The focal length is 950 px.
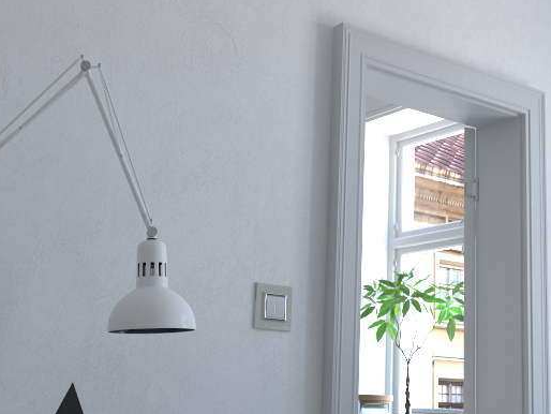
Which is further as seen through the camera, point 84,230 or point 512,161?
point 512,161

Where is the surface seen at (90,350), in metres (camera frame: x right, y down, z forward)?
(-0.45, 0.35, 2.38)

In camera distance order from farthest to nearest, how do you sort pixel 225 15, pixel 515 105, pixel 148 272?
pixel 515 105, pixel 225 15, pixel 148 272

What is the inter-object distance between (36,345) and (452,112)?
1.76m

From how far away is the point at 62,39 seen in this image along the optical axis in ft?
8.10

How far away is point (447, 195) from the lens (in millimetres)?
5364

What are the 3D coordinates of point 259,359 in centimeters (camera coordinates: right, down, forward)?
(-4, 43, 265)

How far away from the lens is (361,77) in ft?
9.71

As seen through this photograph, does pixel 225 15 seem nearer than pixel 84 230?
No

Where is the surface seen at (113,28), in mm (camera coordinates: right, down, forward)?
(-425, -470, 2551)

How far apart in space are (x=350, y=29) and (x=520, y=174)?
34.6 inches

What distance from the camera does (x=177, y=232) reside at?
2.57 metres

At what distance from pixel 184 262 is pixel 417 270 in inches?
122

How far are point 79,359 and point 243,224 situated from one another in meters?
0.60

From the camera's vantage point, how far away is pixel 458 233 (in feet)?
17.0

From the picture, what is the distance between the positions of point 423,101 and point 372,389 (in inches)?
100

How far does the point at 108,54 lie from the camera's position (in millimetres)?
2534

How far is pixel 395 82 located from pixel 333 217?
1.87 feet

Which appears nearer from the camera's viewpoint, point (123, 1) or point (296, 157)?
point (123, 1)

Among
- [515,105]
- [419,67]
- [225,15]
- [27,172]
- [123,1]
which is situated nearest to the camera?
[27,172]

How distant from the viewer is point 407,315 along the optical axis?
5.49 m

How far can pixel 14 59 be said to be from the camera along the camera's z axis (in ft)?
7.83

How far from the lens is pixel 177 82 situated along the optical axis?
2639mm
